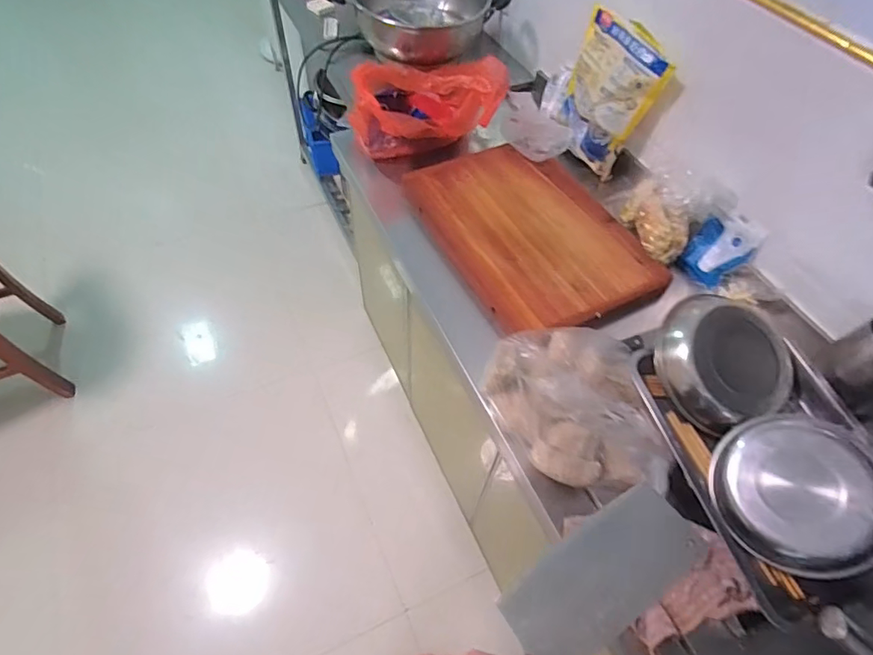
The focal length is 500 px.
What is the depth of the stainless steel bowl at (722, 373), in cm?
77.1
